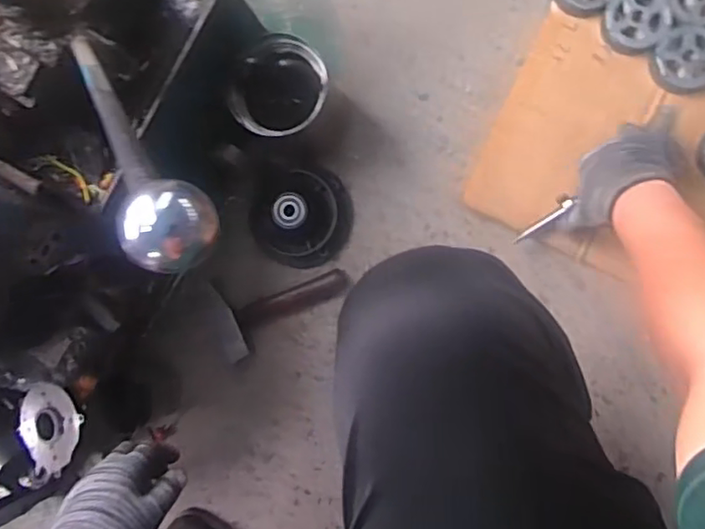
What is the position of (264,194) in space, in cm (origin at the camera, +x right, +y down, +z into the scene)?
(-12.3, -9.7, 85.3)

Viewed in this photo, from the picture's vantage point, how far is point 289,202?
0.810 meters

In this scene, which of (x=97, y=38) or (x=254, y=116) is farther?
(x=254, y=116)

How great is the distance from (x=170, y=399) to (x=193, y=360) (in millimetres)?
66

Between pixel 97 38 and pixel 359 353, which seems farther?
pixel 97 38

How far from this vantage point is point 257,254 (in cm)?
87.5

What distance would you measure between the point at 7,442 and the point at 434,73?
2.808ft

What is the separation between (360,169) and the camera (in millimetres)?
862

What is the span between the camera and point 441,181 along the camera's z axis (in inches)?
33.49

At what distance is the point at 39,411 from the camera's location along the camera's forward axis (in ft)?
2.849

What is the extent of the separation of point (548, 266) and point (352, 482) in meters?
0.486

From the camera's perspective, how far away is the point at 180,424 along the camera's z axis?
89.0 centimetres

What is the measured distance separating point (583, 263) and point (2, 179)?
0.680 metres

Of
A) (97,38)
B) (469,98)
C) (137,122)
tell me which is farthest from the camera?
(469,98)

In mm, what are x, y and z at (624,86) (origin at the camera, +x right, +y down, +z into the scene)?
(352, -231, 801)

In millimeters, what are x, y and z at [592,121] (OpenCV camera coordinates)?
(313, -186, 806)

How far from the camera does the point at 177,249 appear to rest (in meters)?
0.189

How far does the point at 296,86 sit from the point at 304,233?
0.668ft

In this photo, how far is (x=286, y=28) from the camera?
89.2 centimetres

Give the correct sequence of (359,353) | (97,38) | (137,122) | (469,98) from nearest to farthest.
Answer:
(359,353) → (97,38) → (137,122) → (469,98)

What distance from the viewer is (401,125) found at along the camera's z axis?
85.3cm

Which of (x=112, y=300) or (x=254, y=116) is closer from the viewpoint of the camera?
(x=254, y=116)

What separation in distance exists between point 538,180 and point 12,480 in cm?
86.3
